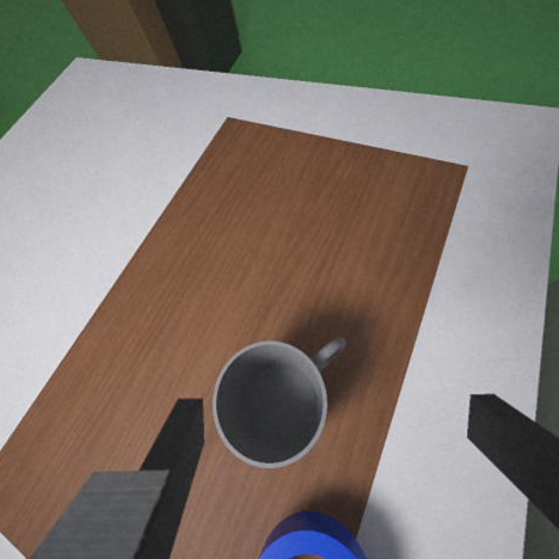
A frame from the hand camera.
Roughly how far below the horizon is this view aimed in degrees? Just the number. 66
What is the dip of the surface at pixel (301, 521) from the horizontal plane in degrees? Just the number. 90
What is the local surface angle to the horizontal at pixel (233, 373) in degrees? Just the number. 88
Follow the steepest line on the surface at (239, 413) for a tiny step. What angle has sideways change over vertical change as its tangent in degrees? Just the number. 6
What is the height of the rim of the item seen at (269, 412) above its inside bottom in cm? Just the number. 9.4
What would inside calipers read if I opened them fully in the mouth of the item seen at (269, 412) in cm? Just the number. 9.1
